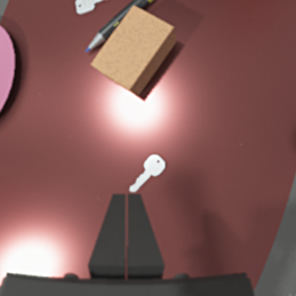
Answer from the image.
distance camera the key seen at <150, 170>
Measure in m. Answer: About 0.319 m
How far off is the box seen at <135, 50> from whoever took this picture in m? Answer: About 0.283 m
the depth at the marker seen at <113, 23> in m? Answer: About 0.314 m
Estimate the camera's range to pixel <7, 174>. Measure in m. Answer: About 0.353 m
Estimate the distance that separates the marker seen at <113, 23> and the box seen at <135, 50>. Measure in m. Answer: About 0.063 m
